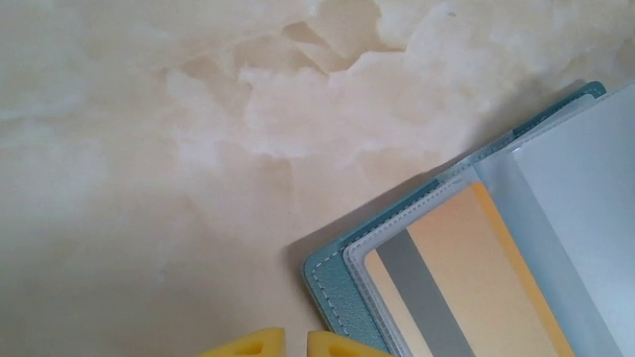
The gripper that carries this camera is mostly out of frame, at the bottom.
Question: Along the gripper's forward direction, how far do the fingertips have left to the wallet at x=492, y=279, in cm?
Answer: About 3.8 centimetres.

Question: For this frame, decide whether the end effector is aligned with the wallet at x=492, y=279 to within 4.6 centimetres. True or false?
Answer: False.

